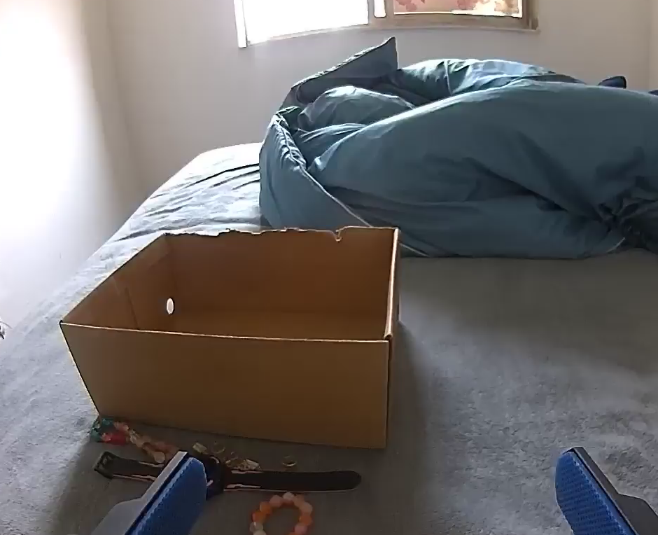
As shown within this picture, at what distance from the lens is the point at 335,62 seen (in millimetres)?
1889

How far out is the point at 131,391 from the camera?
0.353 metres

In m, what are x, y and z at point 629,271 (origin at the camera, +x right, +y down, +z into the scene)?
(0.478, -0.012, 0.570)

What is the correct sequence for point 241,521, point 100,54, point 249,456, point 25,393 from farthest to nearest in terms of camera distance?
point 100,54 > point 25,393 > point 249,456 > point 241,521

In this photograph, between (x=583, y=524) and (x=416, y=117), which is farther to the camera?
(x=416, y=117)

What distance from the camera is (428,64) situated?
0.916 meters

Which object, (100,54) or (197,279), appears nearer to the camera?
(197,279)

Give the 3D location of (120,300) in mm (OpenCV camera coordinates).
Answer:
(-227, 28, 426)

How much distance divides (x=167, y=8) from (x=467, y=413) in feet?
7.424

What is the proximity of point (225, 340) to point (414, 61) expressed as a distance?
192.4cm

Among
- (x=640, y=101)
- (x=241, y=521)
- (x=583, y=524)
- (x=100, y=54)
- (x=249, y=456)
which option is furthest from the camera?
(x=100, y=54)

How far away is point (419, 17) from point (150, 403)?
2057 millimetres

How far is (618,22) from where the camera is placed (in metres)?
1.542

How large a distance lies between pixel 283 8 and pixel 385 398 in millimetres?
2084

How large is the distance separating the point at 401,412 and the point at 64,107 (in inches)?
77.87

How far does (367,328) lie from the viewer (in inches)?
19.47

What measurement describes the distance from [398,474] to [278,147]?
0.641 m

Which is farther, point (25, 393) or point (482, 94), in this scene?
point (482, 94)

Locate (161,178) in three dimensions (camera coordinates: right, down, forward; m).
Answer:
(-0.918, -0.510, 2.203)

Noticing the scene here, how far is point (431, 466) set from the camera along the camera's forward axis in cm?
29.9

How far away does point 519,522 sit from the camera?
23.3cm

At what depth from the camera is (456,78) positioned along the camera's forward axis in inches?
31.90

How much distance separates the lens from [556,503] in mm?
240
